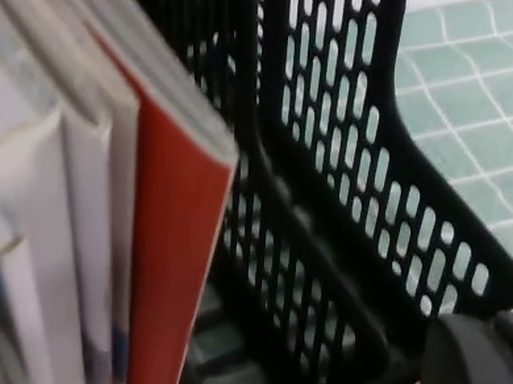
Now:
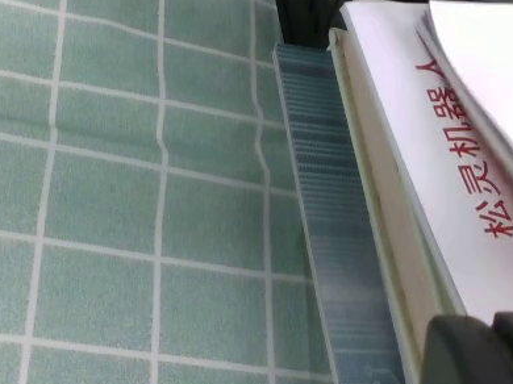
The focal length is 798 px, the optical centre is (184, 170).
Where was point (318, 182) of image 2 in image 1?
out of view
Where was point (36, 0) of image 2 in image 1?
out of view
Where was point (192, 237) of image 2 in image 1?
out of view
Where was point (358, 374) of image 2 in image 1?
out of view
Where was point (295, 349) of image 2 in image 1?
out of view
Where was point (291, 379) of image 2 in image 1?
out of view
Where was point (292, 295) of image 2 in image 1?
out of view
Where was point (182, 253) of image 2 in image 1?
out of view
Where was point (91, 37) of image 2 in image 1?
out of view
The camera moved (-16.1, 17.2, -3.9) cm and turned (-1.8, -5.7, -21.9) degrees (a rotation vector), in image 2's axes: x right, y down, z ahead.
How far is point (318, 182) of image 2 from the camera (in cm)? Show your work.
In image 1: out of view, so can't triangulate
Depth by eye: about 30.0 cm
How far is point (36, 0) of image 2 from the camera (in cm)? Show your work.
In image 1: out of view, so can't triangulate
Depth by eye: about 37.3 cm
